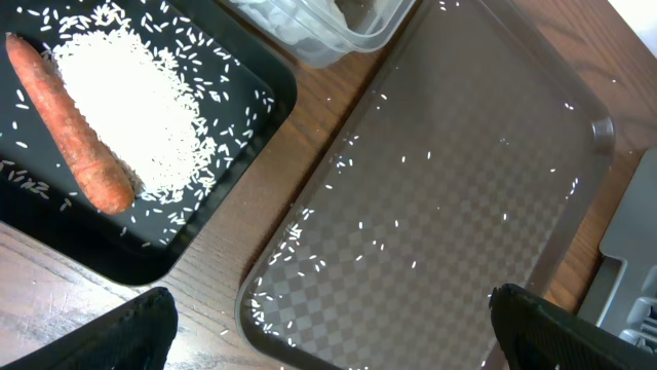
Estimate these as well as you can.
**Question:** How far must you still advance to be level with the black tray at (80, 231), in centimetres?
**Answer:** 12.5cm

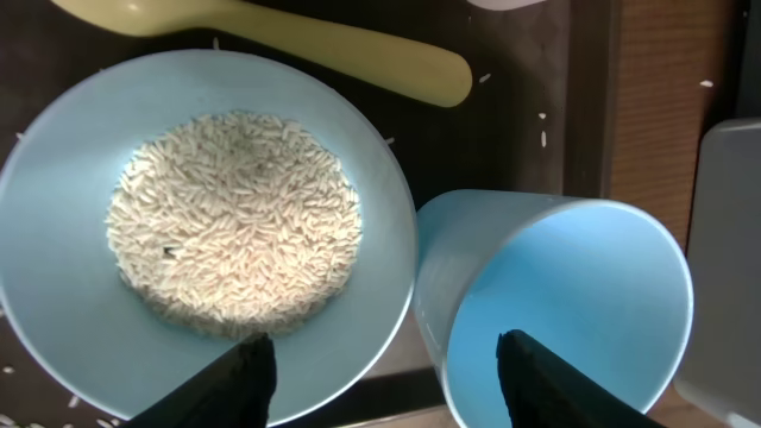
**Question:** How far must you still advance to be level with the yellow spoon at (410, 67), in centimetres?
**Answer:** 9.5cm

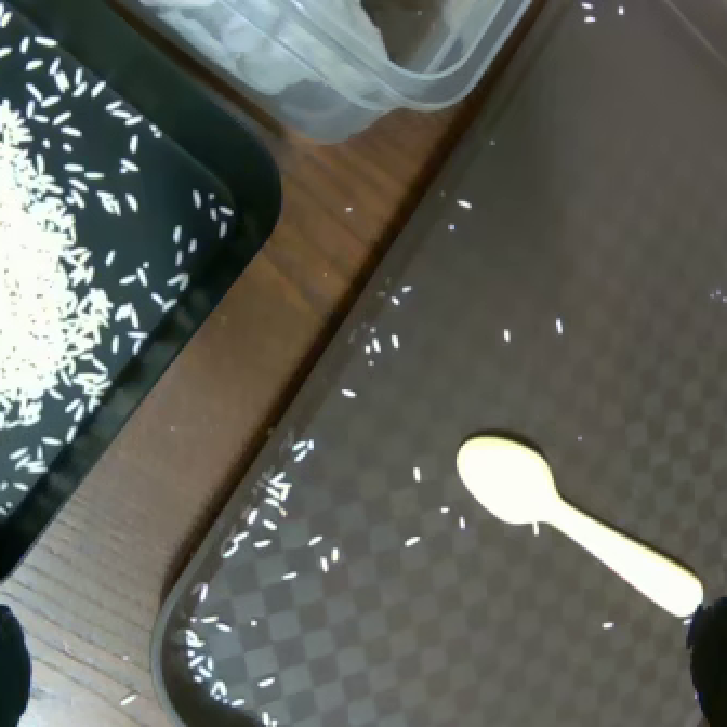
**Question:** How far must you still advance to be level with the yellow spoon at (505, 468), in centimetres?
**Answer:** 20.2cm

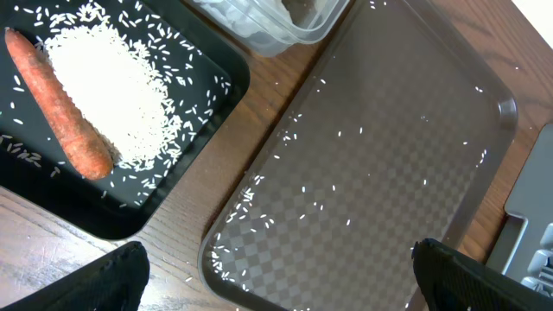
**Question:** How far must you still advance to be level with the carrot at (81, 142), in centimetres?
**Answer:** 13.0cm

